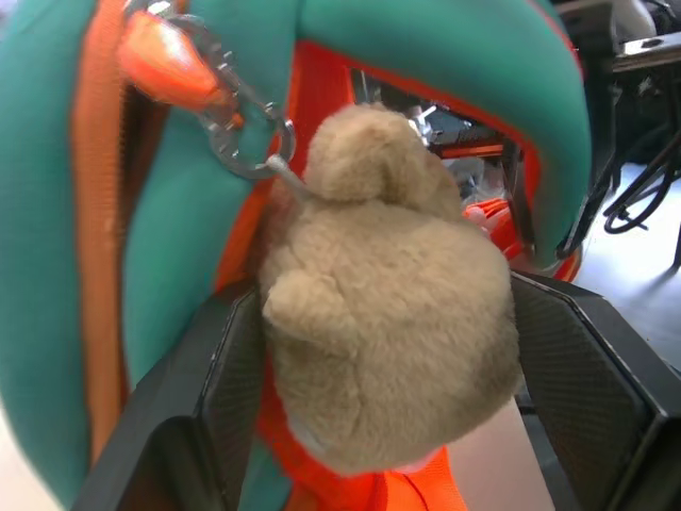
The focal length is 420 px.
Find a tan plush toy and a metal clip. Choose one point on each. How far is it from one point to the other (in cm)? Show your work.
Tan plush toy: at (387, 310), depth ≈ 7.7 cm
Metal clip: at (239, 133), depth ≈ 7.2 cm
Gap across the image ≈ 4.1 cm
Depth gap = 7.7 − 7.2 = 0.5 cm
Straight-line distance = √(gap across the image² + depth gap²) = √(4.1² + 0.5²) = 4.1 cm
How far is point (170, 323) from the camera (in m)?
0.076
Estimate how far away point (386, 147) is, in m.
0.077
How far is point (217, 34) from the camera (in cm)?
6.6
